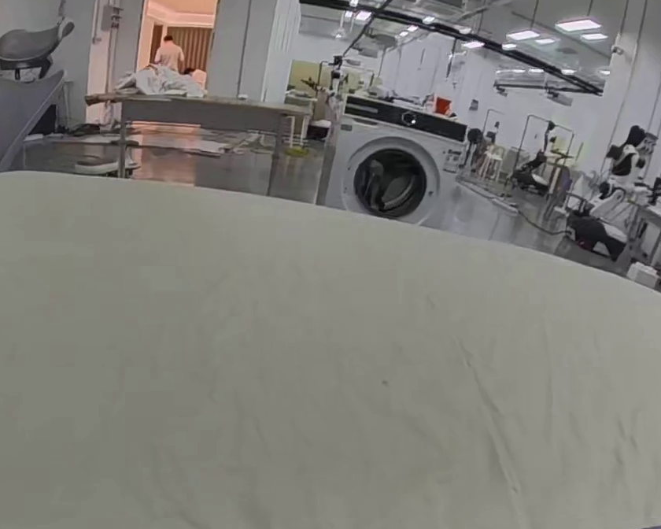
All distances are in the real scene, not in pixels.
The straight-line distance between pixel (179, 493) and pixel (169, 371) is 140 mm.
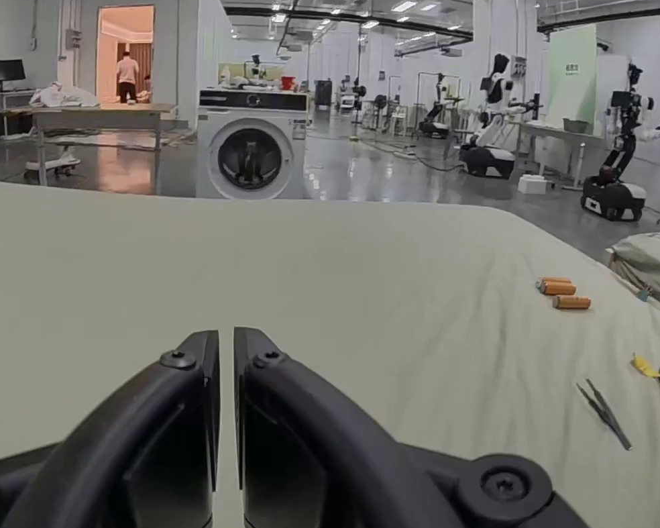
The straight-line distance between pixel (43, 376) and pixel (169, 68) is 6901 mm.
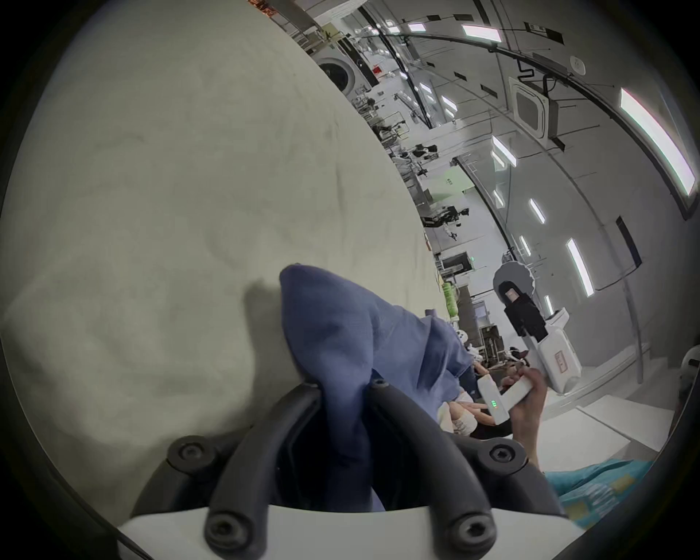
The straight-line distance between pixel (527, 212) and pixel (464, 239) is 4718 mm.
